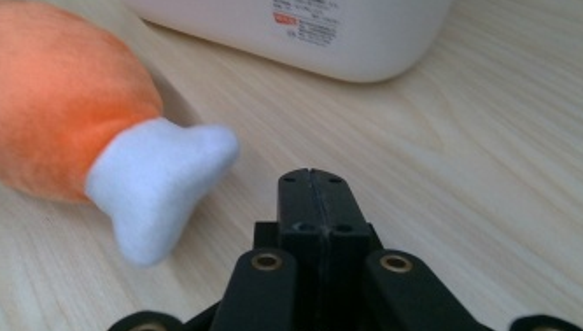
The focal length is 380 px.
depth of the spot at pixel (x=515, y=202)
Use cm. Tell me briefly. Estimated at 15.3 cm.
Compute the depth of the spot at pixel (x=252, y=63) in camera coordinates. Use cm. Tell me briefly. Close to 19.0 cm.
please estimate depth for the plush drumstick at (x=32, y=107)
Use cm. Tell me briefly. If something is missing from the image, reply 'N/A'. It's 11.5 cm away.
